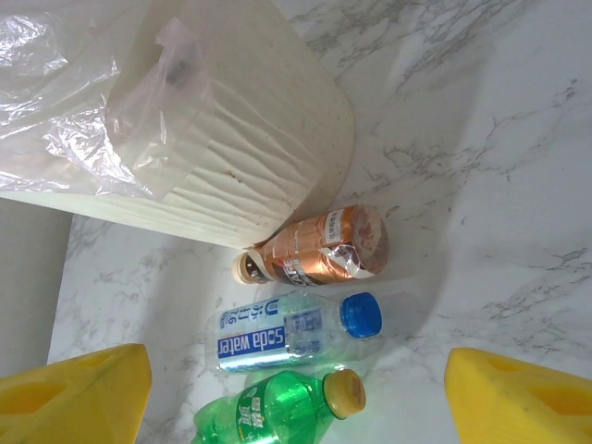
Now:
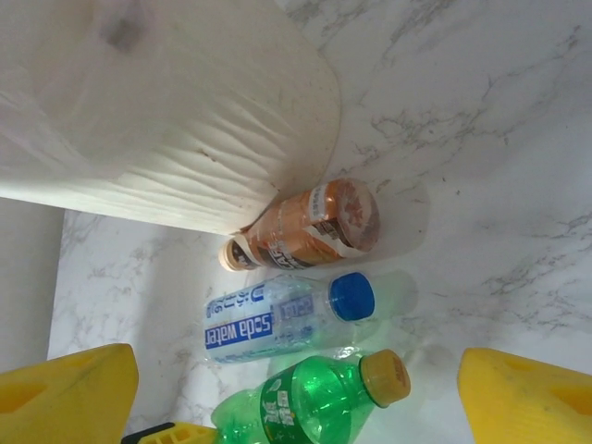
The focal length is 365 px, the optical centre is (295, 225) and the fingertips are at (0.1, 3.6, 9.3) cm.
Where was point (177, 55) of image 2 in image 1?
[218, 89]
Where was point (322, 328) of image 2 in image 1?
[330, 343]
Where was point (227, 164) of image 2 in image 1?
[250, 185]
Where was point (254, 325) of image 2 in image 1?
[268, 337]
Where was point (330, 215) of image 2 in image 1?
[345, 239]
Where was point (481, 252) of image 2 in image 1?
[482, 278]
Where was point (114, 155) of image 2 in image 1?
[156, 176]
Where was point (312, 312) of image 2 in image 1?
[320, 327]
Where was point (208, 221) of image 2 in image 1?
[225, 236]
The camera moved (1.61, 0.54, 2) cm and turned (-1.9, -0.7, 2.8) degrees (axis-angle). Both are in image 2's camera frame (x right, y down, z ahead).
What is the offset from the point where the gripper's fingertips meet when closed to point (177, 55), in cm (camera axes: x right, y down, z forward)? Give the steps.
In image 1: (218, 89)
Lens distortion: small
Without the rotation = (218, 89) rotated by (1.9, 0.7, -2.8) degrees = (215, 79)
Disparity in x = 215 - 177 = 38 px
Pixels from centre = 215 - 295 = -80 px
Depth = (focal length × move right - pixels from centre × move ahead) / disparity = (365 × 1.61 - (-80) × 2) / 38 = (587.65 - (-160)) / 38 = 747.65 / 38 = 19.7 cm
Right of the camera = (x - centre x) × depth / focal length = (177 - 295) × 19.7 / 365 = -6.4 cm
Down from the camera = (y - centre y) × depth / focal length = (55 - 225) × 19.7 / 365 = -9.2 cm
Offset = (right, down, depth) - fingertips = (-6.4, -9.2, 19.7) - (0.1, 3.6, 9.3) = (-6.5, -12.8, 10.4) cm
Between the fingers? no
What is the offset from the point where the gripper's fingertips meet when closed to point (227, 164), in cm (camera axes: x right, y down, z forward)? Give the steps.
In image 1: (250, 185)
Lens distortion: small
Without the rotation = (250, 185) rotated by (1.9, 0.7, -2.8) degrees = (252, 175)
Disparity in x = 252 - 227 = 25 px
Pixels from centre = 252 - 295 = -43 px
Depth = (focal length × move right - pixels from centre × move ahead) / disparity = (365 × 1.61 - (-43) × 2) / 25 = (587.65 - (-86)) / 25 = 673.65 / 25 = 26.9 cm
Right of the camera = (x - centre x) × depth / focal length = (227 - 295) × 26.9 / 365 = -5.0 cm
Down from the camera = (y - centre y) × depth / focal length = (164 - 225) × 26.9 / 365 = -4.5 cm
Offset = (right, down, depth) - fingertips = (-5.0, -4.5, 26.9) - (0.1, 3.6, 9.3) = (-5.1, -8.1, 17.6) cm
Between the fingers? no
